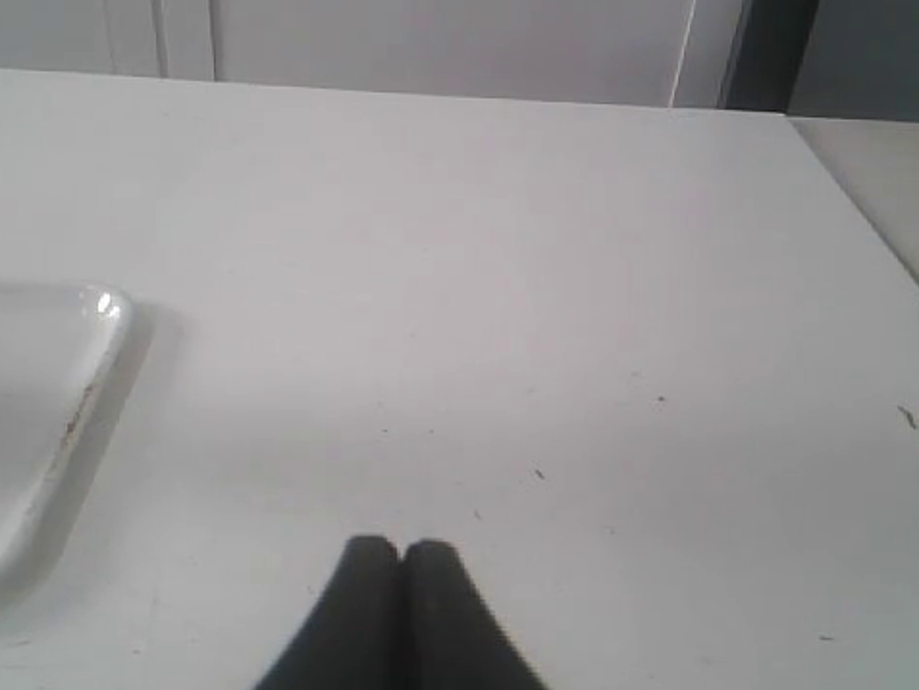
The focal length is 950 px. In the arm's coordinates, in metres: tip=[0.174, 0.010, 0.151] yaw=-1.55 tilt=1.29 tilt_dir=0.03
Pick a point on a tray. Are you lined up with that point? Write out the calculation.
Tray: at (20, 478)
Spot straight below the gripper: below the image
Offset right in the image ≈ -0.138 m
Offset up in the image ≈ 0.180 m
Image right, in the arm's axes = (cos(yaw), sin(yaw)) = (cos(-1.55), sin(-1.55)) = (0.021, -1.000)
Image up, in the arm's axes = (-sin(yaw), cos(yaw)) = (1.000, 0.021)
Move = offset right * image right + offset up * image up = -0.138 * (0.021, -1.000) + 0.180 * (1.000, 0.021) = (0.177, 0.142) m
New position = tip + move = (0.174, 0.010) + (0.177, 0.142) = (0.351, 0.152) m
Length of the move = sqrt(0.177^2 + 0.142^2) = 0.227 m
Lined up (within 0.02 m)? 0.227 >= 0.02, so no
